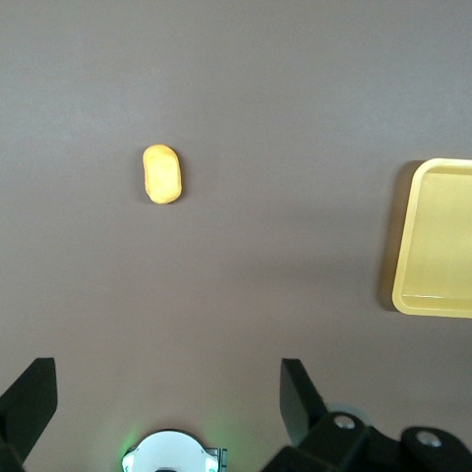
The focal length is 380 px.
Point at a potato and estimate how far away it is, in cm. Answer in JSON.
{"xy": [161, 174], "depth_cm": 56.9}
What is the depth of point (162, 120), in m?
0.612
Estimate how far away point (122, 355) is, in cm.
69.7
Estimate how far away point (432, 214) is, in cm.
61.9
